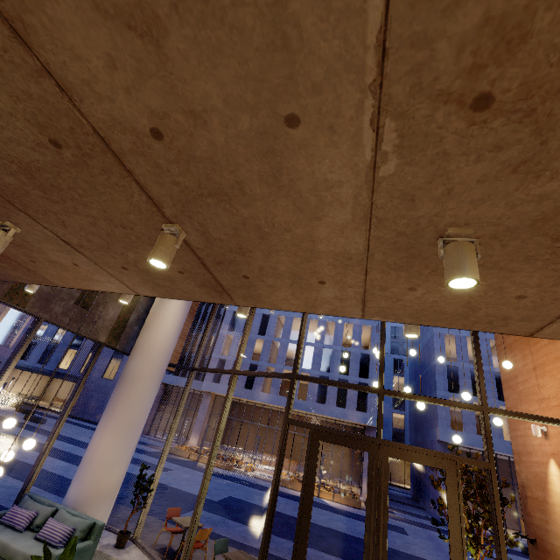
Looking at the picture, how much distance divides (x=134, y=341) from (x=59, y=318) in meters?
2.80

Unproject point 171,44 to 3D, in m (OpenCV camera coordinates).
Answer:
(-0.43, -0.94, 1.12)

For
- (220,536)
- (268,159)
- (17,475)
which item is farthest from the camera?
(17,475)

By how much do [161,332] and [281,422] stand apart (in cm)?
3149

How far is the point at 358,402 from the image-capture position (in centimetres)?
3481

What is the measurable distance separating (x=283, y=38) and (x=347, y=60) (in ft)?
0.82

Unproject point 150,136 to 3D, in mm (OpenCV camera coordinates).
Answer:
(-709, -781, 1528)

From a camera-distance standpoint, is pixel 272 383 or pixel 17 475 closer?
pixel 17 475

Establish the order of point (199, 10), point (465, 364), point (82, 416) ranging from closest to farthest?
point (199, 10), point (465, 364), point (82, 416)

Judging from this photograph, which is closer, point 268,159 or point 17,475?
point 268,159

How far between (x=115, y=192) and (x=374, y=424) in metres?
30.1

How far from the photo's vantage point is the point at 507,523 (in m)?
26.8

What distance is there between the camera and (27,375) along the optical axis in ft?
140

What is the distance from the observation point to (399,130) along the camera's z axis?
4.02 ft

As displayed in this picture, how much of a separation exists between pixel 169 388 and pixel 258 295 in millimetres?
38178

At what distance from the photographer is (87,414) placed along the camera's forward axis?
34.4 meters

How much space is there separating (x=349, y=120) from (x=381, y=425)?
20.7 feet

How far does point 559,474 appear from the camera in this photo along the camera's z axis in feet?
20.9

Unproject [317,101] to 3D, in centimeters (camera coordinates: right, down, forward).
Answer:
(16, -76, 119)

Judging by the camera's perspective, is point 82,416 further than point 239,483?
Yes

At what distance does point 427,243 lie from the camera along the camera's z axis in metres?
1.81

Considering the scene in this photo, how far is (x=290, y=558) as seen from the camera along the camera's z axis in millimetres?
9789

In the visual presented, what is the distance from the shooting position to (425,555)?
1367 centimetres
